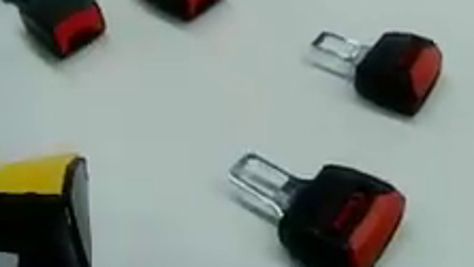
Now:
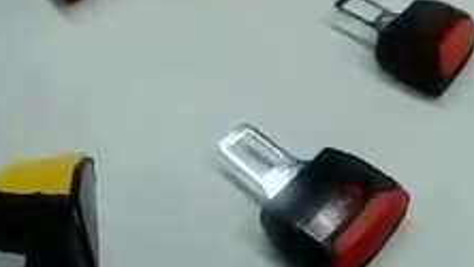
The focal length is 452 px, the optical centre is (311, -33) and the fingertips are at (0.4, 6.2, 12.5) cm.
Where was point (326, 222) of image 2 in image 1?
[338, 225]
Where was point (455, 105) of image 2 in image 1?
[431, 123]
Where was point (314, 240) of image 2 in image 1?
[331, 242]
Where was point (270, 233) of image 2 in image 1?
[286, 244]
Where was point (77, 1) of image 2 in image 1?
[68, 56]
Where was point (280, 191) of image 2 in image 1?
[291, 207]
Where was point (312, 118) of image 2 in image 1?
[306, 144]
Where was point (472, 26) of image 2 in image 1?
[437, 52]
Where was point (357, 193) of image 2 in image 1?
[361, 197]
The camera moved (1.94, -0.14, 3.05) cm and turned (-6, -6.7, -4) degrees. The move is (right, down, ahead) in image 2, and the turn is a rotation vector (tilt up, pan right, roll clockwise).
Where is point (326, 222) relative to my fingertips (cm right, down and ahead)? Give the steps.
Match in image 1: (338, 225)
Lens distortion: too large to triangulate
Estimated depth ~ 15.1 cm
Right of the camera ~ 0.6 cm
Down from the camera ~ 9.6 cm
Offset = (right, down, depth) - fingertips = (0.6, 9.6, 15.1) - (0.4, 6.2, 12.5) = (0.2, 3.4, 2.6) cm
Between the fingers? no
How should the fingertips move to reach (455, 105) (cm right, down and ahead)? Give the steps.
Match in image 1: (431, 123)
Lens distortion: too large to triangulate
Estimated depth ~ 22.9 cm
Right of the camera ~ 7.8 cm
Down from the camera ~ 7.5 cm
Offset = (right, down, depth) - fingertips = (7.8, 7.5, 22.9) - (0.4, 6.2, 12.5) = (7.4, 1.3, 10.4) cm
Between the fingers? no
